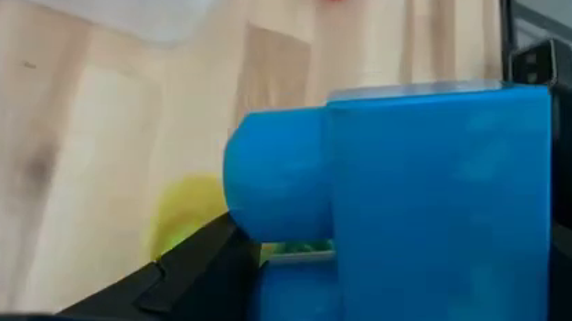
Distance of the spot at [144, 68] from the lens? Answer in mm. 284 millimetres.
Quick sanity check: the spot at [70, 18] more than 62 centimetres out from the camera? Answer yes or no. No.
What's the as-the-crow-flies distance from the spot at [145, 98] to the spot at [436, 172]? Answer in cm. 23.5 centimetres.
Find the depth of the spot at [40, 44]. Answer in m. 0.267 metres.
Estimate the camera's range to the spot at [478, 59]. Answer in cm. 39.0 centimetres.
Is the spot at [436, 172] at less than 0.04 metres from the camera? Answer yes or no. No.
